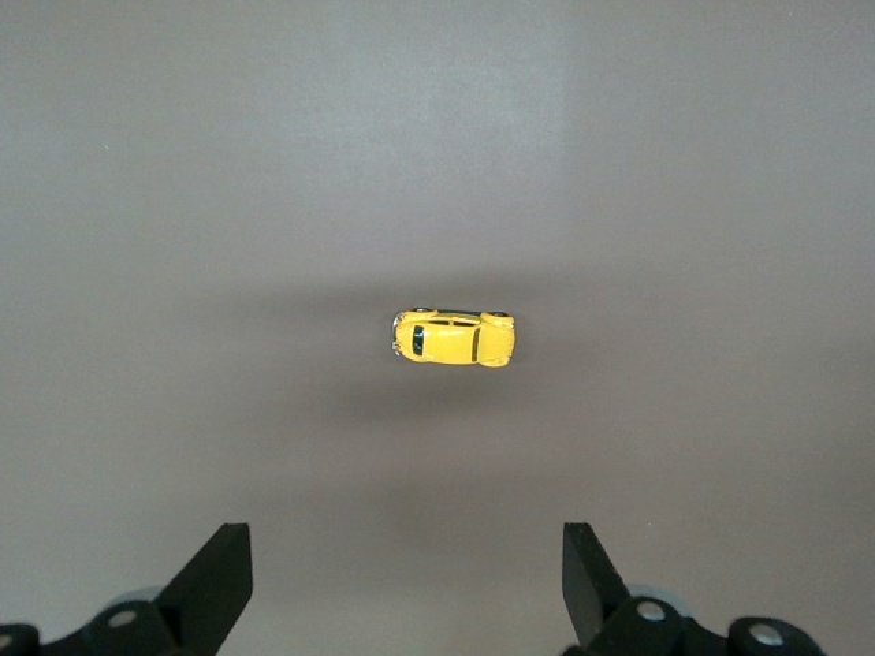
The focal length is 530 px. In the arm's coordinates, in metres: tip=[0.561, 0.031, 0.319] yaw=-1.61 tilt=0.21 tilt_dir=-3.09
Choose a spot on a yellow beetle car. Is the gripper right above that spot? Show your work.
Yellow beetle car: at (427, 335)
Going straight down, the gripper lands at: (423, 298)
Gap right in the image ≈ 0.003 m
Gap up in the image ≈ -0.025 m
Image right, in the arm's axes = (cos(yaw), sin(yaw)) = (cos(-1.61), sin(-1.61)) = (-0.039, -0.999)
Image up, in the arm's axes = (-sin(yaw), cos(yaw)) = (0.999, -0.039)
Move = gap right × image right + gap up × image up = 0.003 × (-0.039, -0.999) + (-0.025) × (0.999, -0.039) = (-0.025, -0.002) m
Goal = tip + move = (0.561, 0.031) + (-0.025, -0.002) = (0.536, 0.029) m
Length of the move = √((-0.025)² + (-0.002)²) = 0.025 m
Lined up (within 0.02 m)? 0.025 ≥ 0.02, so no
